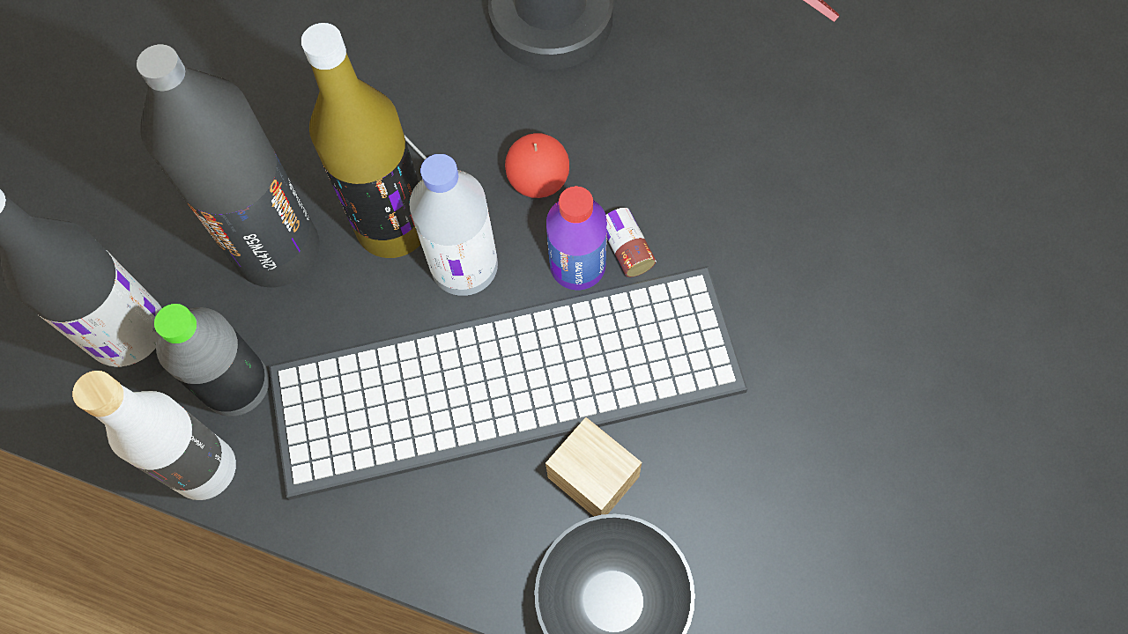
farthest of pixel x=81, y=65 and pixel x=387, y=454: pixel x=81, y=65
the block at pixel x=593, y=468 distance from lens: 0.90 meters
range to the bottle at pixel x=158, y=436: 0.82 meters
